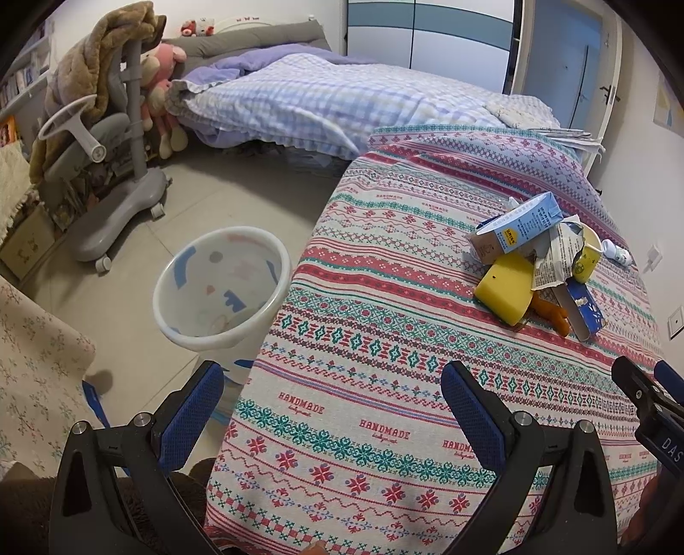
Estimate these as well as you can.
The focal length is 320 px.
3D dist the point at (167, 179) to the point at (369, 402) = 136.7 cm
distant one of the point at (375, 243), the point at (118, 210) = the point at (118, 210)
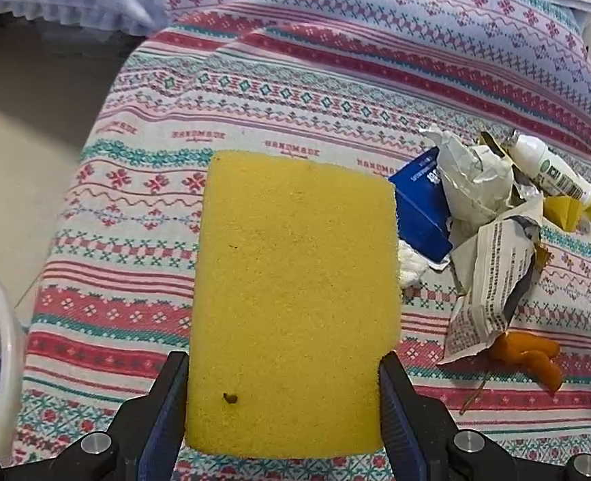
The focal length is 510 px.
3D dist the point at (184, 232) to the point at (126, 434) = 19.1 cm
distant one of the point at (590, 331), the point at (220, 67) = the point at (220, 67)
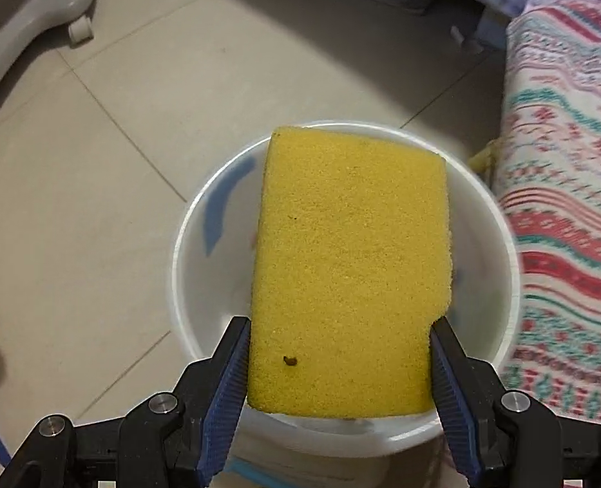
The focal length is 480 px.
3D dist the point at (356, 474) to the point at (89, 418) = 34.2 cm
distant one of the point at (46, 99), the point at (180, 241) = the point at (46, 99)
